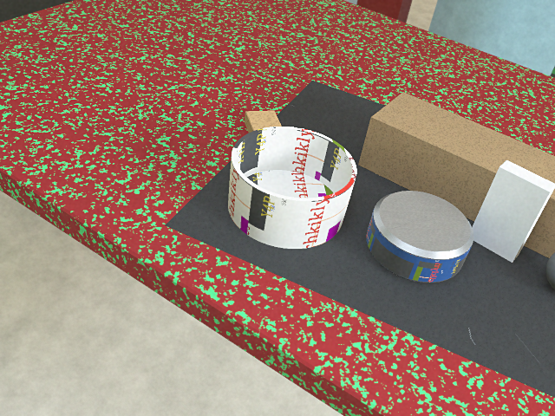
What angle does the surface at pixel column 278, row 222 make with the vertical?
roughly 1°

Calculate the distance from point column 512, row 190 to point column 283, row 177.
roughly 20 cm

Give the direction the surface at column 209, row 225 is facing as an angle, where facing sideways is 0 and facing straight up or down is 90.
roughly 90°

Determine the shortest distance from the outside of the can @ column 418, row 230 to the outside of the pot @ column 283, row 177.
roughly 2 cm

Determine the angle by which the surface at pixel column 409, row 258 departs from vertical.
roughly 0°

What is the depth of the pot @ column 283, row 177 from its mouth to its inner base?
roughly 5 cm

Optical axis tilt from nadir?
roughly 51°

